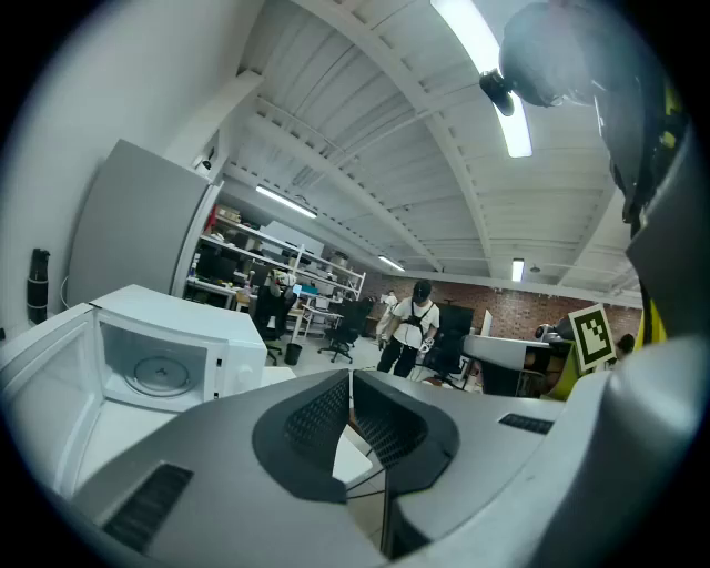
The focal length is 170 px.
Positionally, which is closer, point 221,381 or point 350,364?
point 221,381

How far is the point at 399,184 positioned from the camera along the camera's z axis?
2091mm

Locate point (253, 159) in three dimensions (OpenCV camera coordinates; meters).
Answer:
(-1.681, -2.108, 2.160)

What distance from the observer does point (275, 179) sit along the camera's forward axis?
266.5 cm

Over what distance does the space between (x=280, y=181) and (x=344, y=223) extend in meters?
1.707

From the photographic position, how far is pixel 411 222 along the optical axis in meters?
2.934

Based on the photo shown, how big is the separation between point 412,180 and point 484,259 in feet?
8.060

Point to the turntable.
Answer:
(156,373)

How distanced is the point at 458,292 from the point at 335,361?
3747 mm

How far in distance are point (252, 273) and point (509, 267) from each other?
5.210 meters

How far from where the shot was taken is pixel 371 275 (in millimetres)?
5708

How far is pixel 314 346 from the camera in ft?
10.590

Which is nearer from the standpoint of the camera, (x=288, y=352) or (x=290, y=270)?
(x=288, y=352)

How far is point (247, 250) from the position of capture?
290.6 cm

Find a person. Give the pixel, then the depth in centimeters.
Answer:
(407, 327), 194.1 centimeters

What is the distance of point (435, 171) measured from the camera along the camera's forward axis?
64.87 inches

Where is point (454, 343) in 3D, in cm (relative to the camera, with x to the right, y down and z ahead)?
(215.4, 125.6, 320.6)

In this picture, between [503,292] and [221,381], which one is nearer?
[221,381]

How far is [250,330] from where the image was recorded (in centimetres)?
44.2
